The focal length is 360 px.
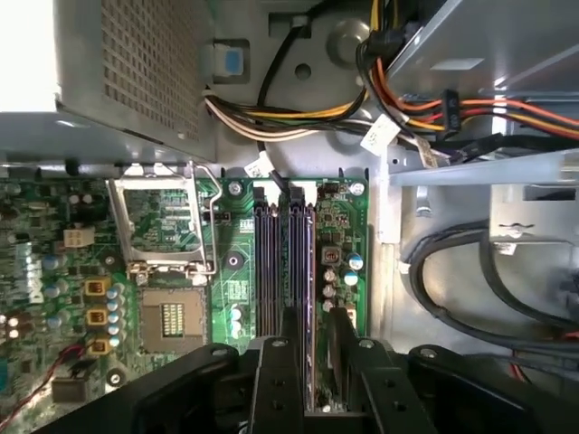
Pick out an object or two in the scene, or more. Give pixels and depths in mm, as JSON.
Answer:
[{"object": "ram", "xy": [311, 271], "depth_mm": 200}, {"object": "CPU socket", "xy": [167, 316], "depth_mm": 216}]

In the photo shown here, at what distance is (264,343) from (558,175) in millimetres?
93

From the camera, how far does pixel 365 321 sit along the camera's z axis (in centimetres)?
22.1

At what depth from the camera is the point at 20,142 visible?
0.12m

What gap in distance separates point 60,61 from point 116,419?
0.238 feet

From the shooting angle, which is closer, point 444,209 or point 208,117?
point 208,117

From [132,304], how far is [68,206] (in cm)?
6.9

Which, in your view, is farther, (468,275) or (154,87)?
(468,275)

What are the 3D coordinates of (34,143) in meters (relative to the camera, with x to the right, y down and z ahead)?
(-0.085, -0.026, 0.117)

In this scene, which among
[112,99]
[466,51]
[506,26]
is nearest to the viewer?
[112,99]

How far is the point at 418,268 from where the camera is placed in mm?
225

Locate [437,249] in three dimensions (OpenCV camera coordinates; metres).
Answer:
(0.091, 0.017, 0.220)

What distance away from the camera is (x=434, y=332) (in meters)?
0.23

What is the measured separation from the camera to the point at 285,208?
207mm

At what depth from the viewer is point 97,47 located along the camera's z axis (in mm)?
81

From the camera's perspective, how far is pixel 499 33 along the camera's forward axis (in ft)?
0.39

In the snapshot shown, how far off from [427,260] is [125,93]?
200 mm

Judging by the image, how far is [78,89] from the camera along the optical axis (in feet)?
0.24
